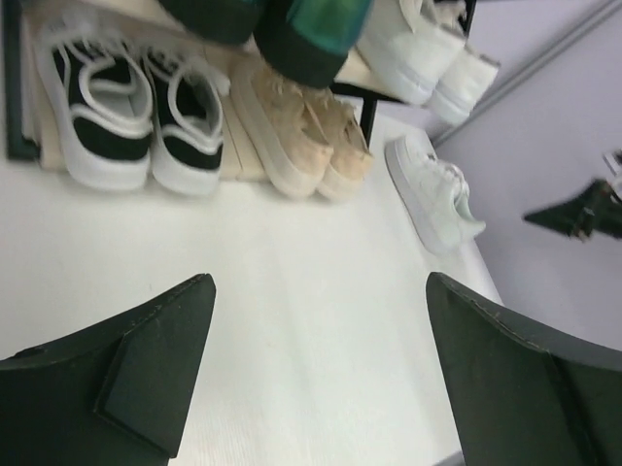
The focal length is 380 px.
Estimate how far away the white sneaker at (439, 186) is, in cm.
73.0
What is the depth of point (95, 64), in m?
0.355
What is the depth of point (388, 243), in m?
0.690
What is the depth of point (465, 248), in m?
0.857
